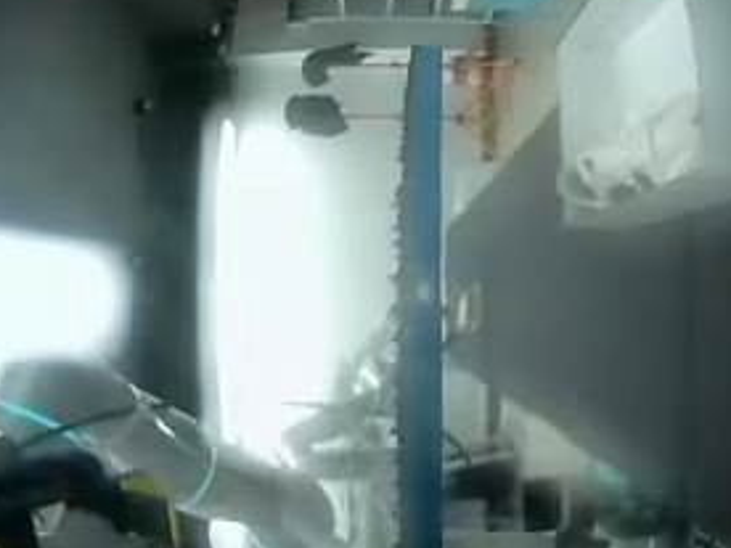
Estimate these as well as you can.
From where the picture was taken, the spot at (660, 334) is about 0.66 meters away.
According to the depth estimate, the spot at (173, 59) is 5.00 meters from the camera.
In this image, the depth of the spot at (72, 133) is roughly 3.59 meters.
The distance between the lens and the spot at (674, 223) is 0.62 meters.
